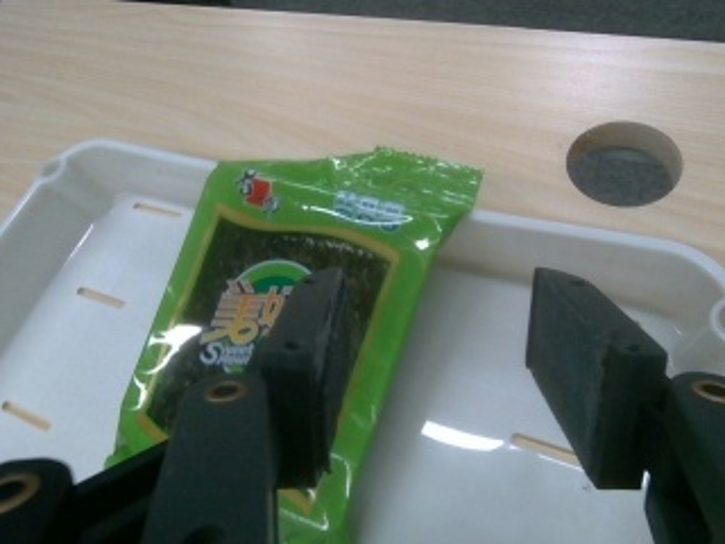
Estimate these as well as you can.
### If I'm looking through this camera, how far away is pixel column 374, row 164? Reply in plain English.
I'd say 19 cm.

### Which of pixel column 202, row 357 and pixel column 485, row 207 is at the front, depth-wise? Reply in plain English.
pixel column 202, row 357

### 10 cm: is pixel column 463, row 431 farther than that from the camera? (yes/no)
yes

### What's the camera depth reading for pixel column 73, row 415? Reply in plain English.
23 cm, roughly.

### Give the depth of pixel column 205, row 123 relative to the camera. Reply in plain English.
Approximately 31 cm.

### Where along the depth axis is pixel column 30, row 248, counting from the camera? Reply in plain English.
It's 26 cm away.

